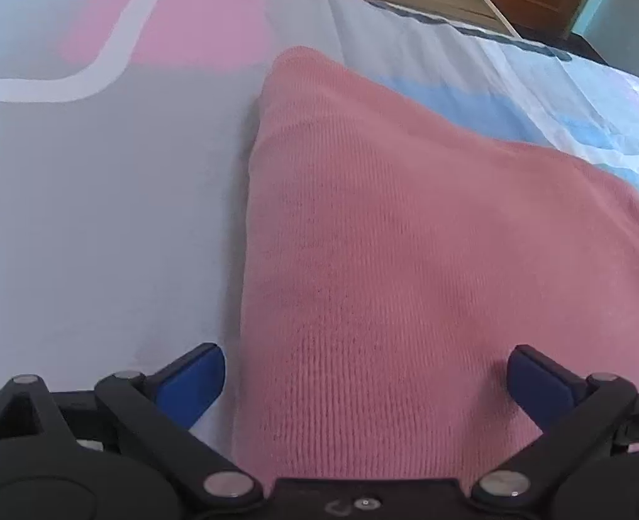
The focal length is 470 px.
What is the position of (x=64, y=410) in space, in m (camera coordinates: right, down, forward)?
(-0.055, 0.032, 0.086)

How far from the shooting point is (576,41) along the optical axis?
2.94 metres

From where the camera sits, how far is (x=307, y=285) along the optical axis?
15.7cm

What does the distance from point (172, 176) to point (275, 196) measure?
6.7cm

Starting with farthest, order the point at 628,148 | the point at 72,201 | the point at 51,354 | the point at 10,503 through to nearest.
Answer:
1. the point at 628,148
2. the point at 72,201
3. the point at 51,354
4. the point at 10,503

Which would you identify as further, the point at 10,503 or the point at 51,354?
the point at 51,354

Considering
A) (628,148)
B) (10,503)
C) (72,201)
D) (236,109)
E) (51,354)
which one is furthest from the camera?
(628,148)

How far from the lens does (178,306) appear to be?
18.2cm

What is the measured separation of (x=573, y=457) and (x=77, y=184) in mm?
226

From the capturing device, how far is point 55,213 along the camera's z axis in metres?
0.20

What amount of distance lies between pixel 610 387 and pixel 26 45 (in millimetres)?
380

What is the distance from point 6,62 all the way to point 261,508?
0.33 meters

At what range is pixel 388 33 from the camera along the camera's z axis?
1.203 ft

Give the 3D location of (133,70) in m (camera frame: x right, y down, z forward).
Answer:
(-0.122, -0.118, 0.267)

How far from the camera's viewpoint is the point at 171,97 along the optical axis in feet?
0.85

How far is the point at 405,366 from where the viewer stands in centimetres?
14.3

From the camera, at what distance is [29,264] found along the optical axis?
177mm

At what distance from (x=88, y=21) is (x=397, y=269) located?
1.006 ft

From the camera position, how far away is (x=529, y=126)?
325mm

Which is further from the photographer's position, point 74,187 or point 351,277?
point 74,187

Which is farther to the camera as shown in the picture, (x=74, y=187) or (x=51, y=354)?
(x=74, y=187)

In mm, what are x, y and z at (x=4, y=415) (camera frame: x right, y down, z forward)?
(-67, 33, 78)

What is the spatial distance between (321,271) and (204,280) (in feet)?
0.19
